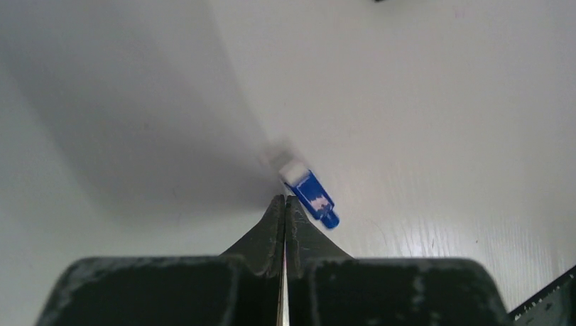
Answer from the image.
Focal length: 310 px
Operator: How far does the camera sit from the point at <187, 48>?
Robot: approximately 125 millimeters
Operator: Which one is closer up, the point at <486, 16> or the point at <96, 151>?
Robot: the point at <96, 151>
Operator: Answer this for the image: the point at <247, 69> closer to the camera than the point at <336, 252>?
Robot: nope
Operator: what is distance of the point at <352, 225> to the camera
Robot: approximately 171 millimeters
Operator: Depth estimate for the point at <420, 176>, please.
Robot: approximately 181 millimeters
